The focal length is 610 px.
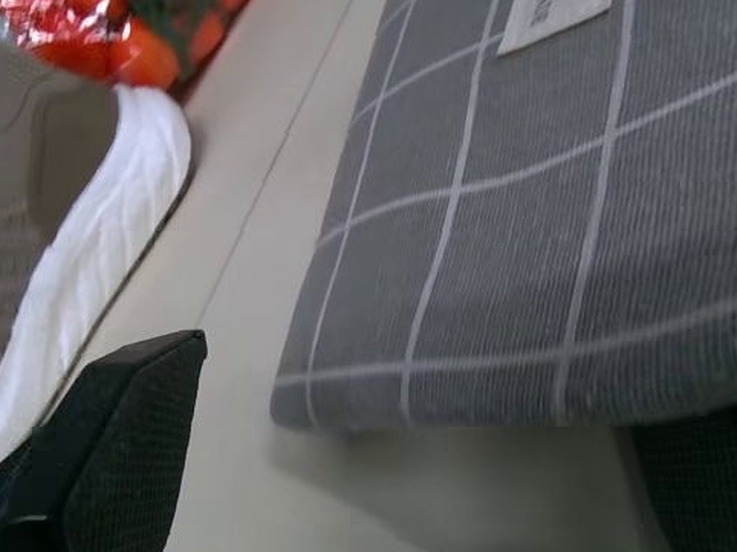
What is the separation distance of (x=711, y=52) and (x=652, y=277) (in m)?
0.03

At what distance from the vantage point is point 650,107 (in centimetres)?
8.5

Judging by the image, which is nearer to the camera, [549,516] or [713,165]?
[713,165]

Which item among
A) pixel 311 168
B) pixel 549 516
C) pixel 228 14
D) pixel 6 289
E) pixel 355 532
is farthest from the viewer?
pixel 228 14

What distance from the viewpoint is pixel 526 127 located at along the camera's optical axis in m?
0.10

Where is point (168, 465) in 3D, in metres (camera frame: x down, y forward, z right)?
(0.027, 0.083, -0.028)

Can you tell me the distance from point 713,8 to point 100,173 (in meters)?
0.26

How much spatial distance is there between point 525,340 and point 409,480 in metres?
0.05

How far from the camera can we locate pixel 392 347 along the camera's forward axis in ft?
0.35

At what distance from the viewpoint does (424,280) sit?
4.18 inches

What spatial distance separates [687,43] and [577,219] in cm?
2.9

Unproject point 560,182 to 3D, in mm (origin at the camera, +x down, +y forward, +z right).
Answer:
(-14, 91, 28)

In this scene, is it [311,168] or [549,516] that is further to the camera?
[311,168]

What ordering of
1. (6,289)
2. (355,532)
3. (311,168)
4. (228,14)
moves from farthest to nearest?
(228,14)
(6,289)
(311,168)
(355,532)

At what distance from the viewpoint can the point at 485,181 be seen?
0.11m

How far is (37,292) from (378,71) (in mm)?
204

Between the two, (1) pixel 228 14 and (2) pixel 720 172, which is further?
(1) pixel 228 14

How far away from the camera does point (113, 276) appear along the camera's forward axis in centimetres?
29.3

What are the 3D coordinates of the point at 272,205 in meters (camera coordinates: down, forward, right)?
(-0.027, 0.232, -0.037)

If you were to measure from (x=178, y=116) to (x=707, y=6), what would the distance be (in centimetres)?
26.9

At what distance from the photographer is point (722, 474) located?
0.07 metres

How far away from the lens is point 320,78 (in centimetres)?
26.0

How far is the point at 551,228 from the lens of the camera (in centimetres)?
8.8
